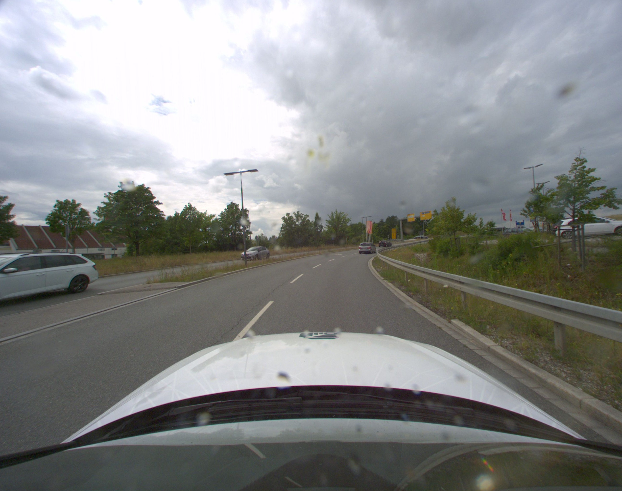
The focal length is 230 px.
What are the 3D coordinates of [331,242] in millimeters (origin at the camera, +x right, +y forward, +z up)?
(4018, 59322, 464)

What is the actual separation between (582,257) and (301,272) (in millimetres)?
12853

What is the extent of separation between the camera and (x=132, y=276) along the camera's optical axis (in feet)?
43.5

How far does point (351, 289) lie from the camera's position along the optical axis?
8038 mm

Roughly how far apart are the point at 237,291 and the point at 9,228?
39.4 metres

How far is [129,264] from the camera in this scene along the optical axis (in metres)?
17.9

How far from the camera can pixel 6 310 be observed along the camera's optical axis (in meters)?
6.29

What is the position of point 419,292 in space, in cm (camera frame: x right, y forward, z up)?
(317, 708, -145)

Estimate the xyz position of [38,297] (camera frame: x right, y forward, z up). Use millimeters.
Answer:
(-9356, 7872, -1773)

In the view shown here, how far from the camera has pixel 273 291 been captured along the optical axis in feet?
25.0

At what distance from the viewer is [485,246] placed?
18202mm

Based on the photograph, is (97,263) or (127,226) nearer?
(97,263)

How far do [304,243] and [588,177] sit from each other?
4640cm

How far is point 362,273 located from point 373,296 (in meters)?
5.42

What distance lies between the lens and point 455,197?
20.5 meters

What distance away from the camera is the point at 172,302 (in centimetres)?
632

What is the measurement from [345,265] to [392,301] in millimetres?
10886

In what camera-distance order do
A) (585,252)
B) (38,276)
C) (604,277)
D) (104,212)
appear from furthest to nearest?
(104,212)
(585,252)
(604,277)
(38,276)

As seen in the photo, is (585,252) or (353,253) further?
(353,253)

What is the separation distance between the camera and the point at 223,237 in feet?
137

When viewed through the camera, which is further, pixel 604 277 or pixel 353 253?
pixel 353 253

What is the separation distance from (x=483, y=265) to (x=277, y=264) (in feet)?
45.1

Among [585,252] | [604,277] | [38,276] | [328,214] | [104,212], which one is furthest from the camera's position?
[328,214]
